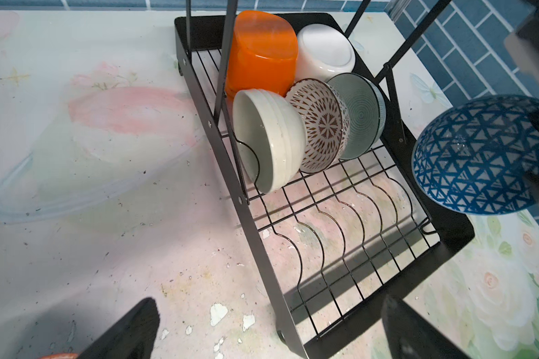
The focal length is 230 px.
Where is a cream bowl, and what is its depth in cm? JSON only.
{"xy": [268, 124], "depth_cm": 21.6}
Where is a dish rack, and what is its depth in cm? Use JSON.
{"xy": [348, 236], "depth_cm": 32.6}
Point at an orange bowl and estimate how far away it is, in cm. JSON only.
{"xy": [264, 44], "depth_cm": 28.0}
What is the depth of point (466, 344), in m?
0.317
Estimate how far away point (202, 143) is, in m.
0.323
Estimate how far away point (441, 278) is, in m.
0.344
